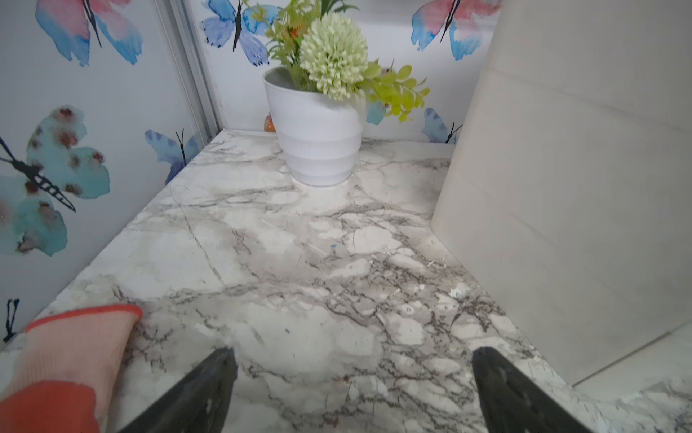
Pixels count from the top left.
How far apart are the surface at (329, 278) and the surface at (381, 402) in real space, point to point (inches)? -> Best guess: 3.9 inches.
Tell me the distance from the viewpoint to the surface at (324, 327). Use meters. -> 0.192 meters.
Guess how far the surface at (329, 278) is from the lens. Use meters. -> Somewhere near 0.224 meters.
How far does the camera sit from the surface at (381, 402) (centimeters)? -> It's 15.8 centimeters away.
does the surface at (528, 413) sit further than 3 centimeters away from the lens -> Yes
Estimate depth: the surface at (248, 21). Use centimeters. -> Close to 38.4 centimeters.
